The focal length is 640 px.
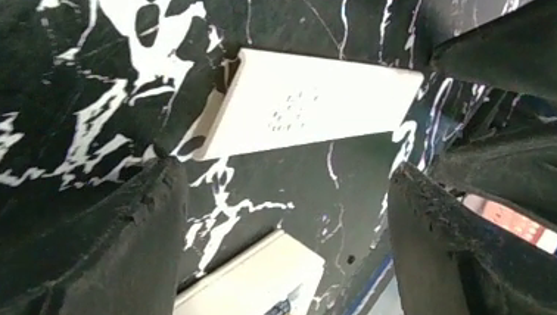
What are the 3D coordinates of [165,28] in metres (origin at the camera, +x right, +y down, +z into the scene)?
(-0.022, -0.025, 0.122)

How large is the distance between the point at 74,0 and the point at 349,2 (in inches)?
4.00

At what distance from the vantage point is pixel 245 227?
0.690 feet

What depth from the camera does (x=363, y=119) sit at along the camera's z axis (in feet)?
0.793

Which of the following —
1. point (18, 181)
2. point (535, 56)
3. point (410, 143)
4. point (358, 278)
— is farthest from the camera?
point (358, 278)

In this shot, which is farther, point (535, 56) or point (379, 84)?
point (535, 56)

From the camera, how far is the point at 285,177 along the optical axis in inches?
8.48

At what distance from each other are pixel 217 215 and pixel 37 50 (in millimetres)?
96

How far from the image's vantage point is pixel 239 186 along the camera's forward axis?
0.189m

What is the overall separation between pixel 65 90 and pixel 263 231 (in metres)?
0.125

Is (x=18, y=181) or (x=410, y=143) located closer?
(x=18, y=181)

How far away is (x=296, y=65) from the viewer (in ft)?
0.558

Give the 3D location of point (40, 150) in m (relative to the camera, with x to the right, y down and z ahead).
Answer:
(-0.042, -0.001, 0.113)

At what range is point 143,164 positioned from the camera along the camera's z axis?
0.142 meters

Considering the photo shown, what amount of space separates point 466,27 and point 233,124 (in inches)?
7.59

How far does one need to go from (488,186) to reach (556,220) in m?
0.027

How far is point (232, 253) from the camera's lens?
213 millimetres

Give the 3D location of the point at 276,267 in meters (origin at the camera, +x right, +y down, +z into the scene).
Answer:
(-0.001, 0.035, 0.213)

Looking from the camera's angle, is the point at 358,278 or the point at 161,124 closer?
the point at 161,124

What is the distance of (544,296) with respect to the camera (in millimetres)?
70

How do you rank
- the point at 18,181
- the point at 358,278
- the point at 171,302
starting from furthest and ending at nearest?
the point at 358,278 → the point at 171,302 → the point at 18,181

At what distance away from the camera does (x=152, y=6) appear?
116 mm
